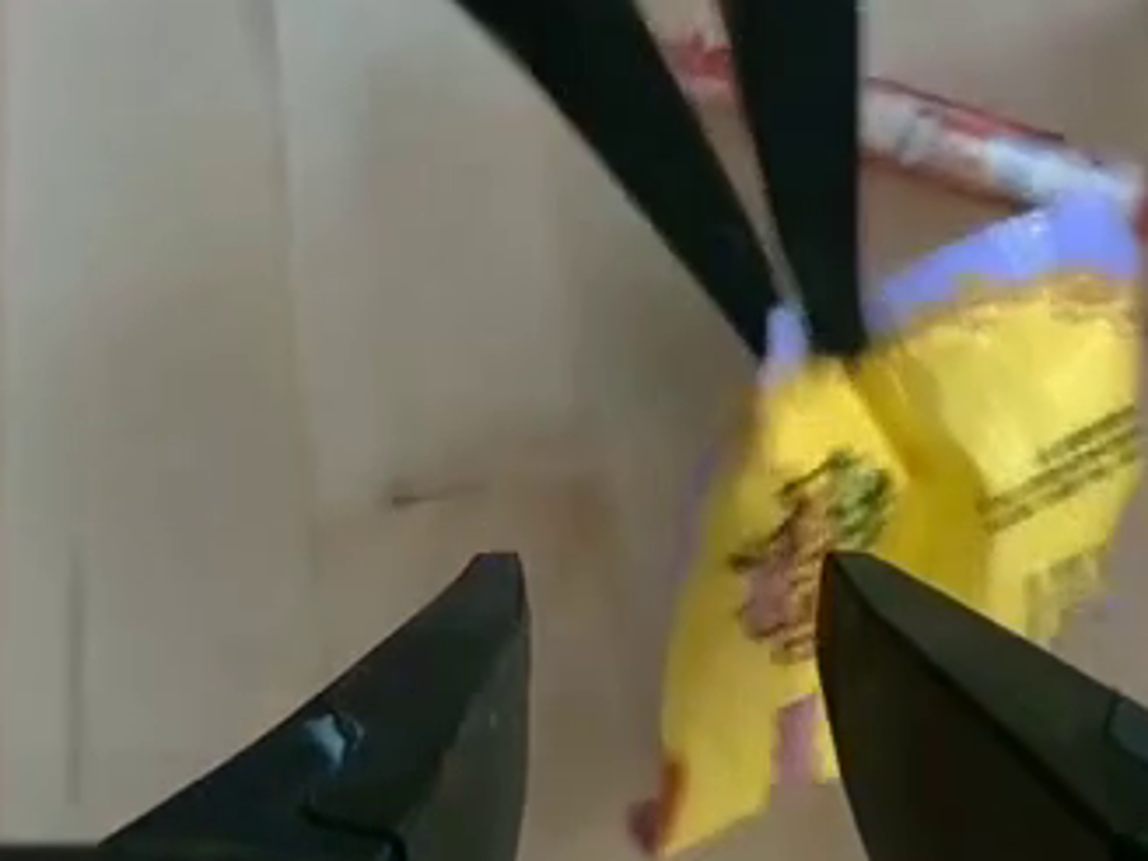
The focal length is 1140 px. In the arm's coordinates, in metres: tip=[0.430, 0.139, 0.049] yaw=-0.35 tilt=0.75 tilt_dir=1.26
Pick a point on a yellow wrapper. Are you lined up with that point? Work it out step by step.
Yellow wrapper: pixel (939, 456)
Spot straight below the gripper: (699, 640)
Offset right in the image ≈ 0.026 m
Offset up in the image ≈ 0.018 m
Image right, in the arm's axes = (cos(yaw), sin(yaw)) = (cos(-0.35), sin(-0.35)) = (0.939, -0.343)
Image up, in the arm's axes = (-sin(yaw), cos(yaw)) = (0.343, 0.939)
Move = offset right × image right + offset up × image up = 0.026 × (0.939, -0.343) + 0.018 × (0.343, 0.939) = (0.031, 0.008) m
Target = tip + move = (0.430, 0.139) + (0.031, 0.008) = (0.461, 0.147) m
Distance to move = √(0.031² + 0.008²) = 0.032 m
Lined up (within 0.02 m)? 0.032 ≥ 0.02, so no
